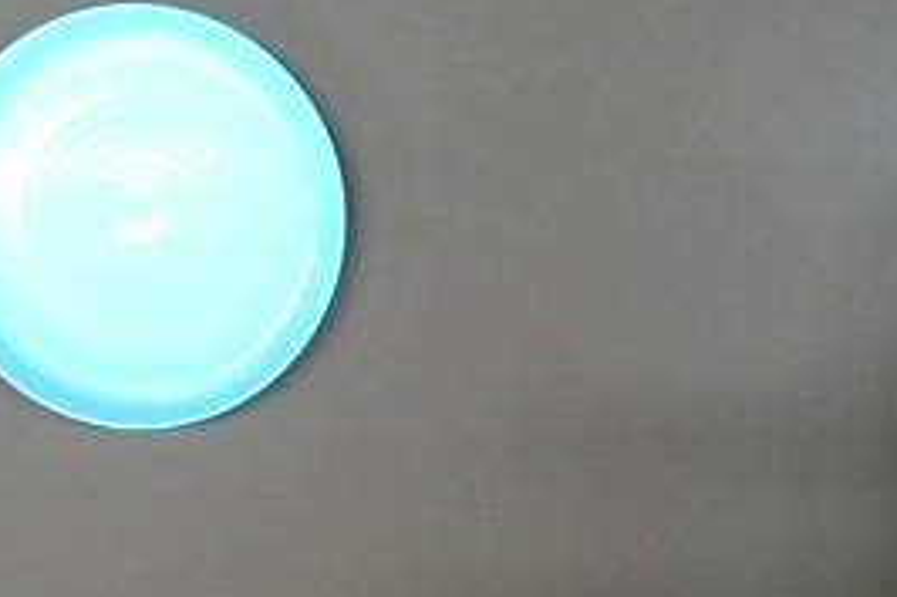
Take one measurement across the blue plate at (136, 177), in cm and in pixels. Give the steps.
True size ≈ 18.4 cm
Edge pixels: (136, 5), (136, 426)
Size in the image = 426 − 5 = 421 px
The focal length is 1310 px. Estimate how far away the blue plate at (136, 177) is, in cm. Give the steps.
Depth = focal length × true size ÷ size in the image = 1310 × 18.4 ÷ 421 = 57.3 cm
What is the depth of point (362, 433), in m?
0.607
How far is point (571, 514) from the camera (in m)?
0.612
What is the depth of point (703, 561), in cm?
61.4
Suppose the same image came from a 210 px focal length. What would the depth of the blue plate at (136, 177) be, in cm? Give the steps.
Depth = focal length × true size ÷ size in the image = 210 × 18.4 ÷ 421 = 9.2 cm
